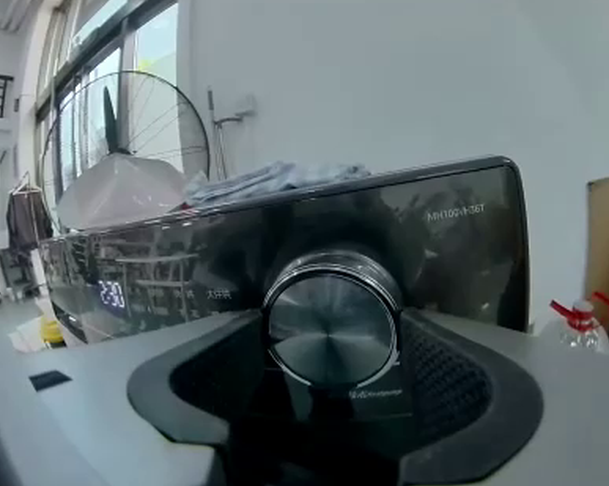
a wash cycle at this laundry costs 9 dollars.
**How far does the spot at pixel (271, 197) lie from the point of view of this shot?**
0.119 m

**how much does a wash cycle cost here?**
9 dollars

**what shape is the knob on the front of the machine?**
round, like a disc

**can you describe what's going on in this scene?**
a wide-angle view shows the dark control panel of an appliance, with a shiny knob in front of a dark gripper. some folded fabric is lying on top, and there are tall windows and a plain pale wall behind it.

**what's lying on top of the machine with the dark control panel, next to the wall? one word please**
fabric

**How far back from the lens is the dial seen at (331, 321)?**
0.098 m

